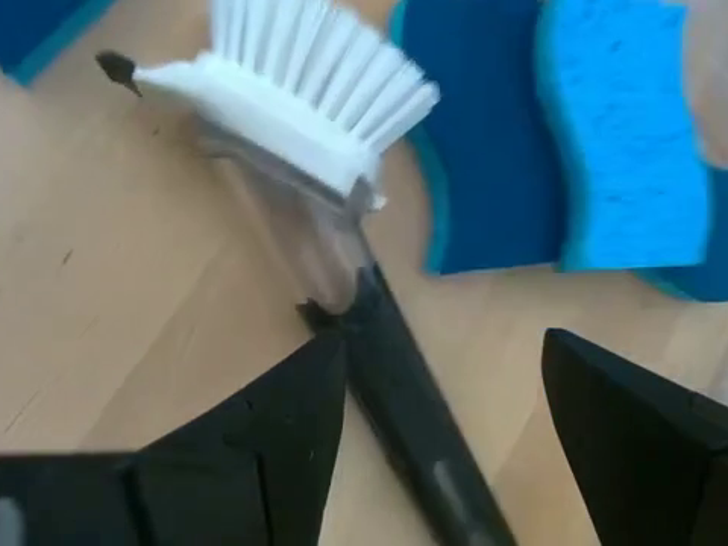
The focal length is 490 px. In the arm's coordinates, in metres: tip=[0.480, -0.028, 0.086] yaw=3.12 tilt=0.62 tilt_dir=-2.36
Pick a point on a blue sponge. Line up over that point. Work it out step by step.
Blue sponge: pixel (608, 40)
Spot straight below the gripper: (344, 336)
Error right in the image ≈ 0.090 m
Error up in the image ≈ 0.108 m
Image right, in the arm's axes = (cos(yaw), sin(yaw)) = (cos(3.12), sin(3.12)) = (-1.000, 0.022)
Image up, in the arm's axes = (-sin(yaw), cos(yaw)) = (-0.022, -1.000)
Move = error right × image right + error up × image up = 0.090 × (-1.000, 0.022) + 0.108 × (-0.022, -1.000) = (-0.092, -0.106) m
Goal = tip + move = (0.480, -0.028) + (-0.092, -0.106) = (0.388, -0.134) m
Distance to move = √((-0.092)² + (-0.106)²) = 0.140 m
Lined up before the move (within 0.02 m)? 0.140 ≥ 0.02, so no
